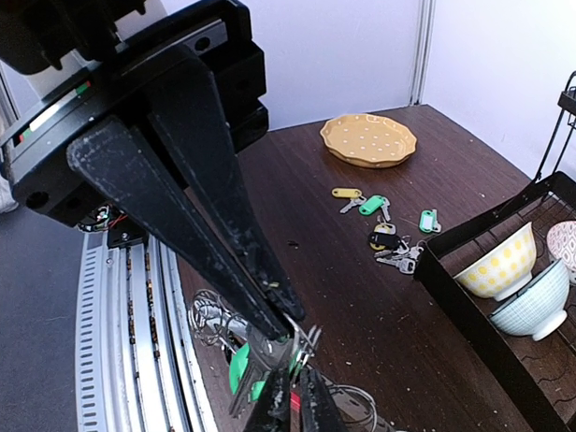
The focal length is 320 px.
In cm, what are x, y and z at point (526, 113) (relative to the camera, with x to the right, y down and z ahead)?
(50.2, -21.3, 51.2)

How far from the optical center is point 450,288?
1.021 feet

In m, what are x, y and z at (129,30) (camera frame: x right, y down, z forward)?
(-0.054, -0.062, 0.085)

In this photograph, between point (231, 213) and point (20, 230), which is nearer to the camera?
point (231, 213)

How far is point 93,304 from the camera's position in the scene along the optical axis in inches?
14.40

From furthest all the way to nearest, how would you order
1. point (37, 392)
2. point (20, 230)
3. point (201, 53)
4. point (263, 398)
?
1. point (20, 230)
2. point (37, 392)
3. point (201, 53)
4. point (263, 398)

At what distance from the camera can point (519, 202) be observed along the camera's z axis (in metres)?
0.408

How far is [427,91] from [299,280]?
0.695 metres

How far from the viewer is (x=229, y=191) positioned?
0.270 ft

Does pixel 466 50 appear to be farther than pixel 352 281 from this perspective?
Yes

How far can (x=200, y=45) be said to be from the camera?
96mm

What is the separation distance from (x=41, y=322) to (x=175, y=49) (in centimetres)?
45.2

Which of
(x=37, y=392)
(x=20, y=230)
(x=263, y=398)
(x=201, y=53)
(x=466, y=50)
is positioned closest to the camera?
(x=263, y=398)

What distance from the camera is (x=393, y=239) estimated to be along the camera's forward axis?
17.11 inches

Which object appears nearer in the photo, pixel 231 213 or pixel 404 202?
pixel 231 213

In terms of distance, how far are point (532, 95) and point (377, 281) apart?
0.516 meters

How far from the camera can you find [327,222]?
1.548 ft

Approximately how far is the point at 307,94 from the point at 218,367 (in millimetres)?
631

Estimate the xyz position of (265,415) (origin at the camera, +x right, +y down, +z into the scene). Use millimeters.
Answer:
(-6, 49, 67)

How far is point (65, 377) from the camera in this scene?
0.286 m

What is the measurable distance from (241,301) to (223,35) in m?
0.089

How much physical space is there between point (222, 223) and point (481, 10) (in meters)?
0.779

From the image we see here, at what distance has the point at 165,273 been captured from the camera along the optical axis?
1.346ft
